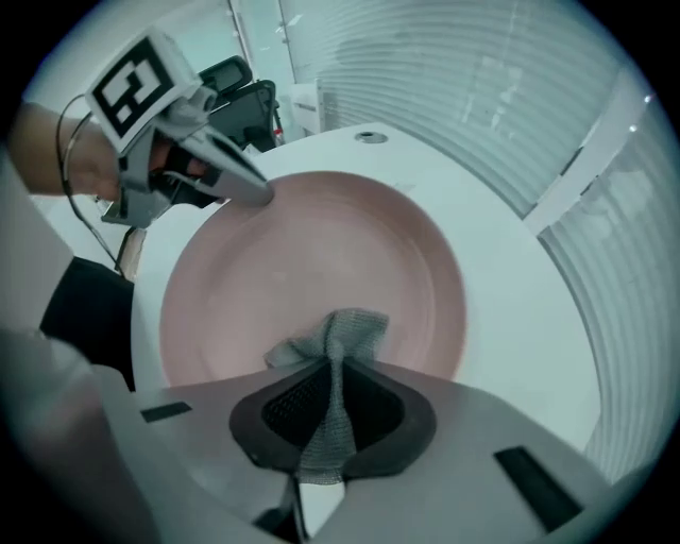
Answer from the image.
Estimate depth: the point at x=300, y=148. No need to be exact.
About 0.26 meters.
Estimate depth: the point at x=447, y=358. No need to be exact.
About 0.08 meters.
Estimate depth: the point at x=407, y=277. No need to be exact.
About 0.13 meters.
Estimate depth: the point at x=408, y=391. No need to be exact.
About 0.06 meters.
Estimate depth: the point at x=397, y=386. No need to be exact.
About 0.07 meters.
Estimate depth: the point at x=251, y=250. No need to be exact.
About 0.16 meters.
